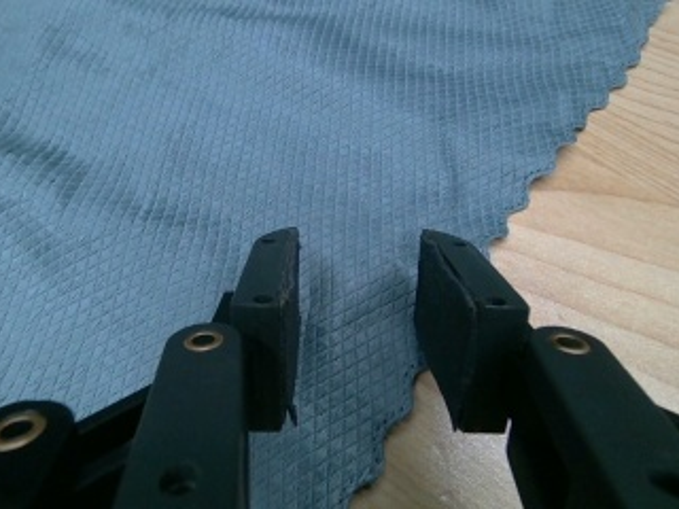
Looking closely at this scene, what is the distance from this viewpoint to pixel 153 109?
0.137m

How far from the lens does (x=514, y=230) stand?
12.5 cm

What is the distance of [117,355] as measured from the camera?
0.090 meters

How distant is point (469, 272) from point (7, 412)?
70 millimetres

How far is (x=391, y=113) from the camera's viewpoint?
0.145m

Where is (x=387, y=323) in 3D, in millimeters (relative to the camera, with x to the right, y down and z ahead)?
(10, 14, 96)

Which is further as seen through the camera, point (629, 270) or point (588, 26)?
point (588, 26)

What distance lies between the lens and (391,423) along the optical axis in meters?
0.099

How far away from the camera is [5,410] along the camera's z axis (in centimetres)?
5.6

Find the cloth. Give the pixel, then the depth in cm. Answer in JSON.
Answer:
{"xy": [194, 138], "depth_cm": 13.5}

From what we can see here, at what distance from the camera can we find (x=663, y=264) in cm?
12.2

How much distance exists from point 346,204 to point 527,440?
77 mm

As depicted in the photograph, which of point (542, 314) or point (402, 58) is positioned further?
point (402, 58)

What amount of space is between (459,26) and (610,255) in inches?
3.88

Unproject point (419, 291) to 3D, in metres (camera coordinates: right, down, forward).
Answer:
(0.016, 0.008, 0.094)

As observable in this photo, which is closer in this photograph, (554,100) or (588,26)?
(554,100)

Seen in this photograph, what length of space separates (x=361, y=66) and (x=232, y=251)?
0.088 meters

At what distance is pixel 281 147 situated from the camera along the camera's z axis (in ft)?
0.446
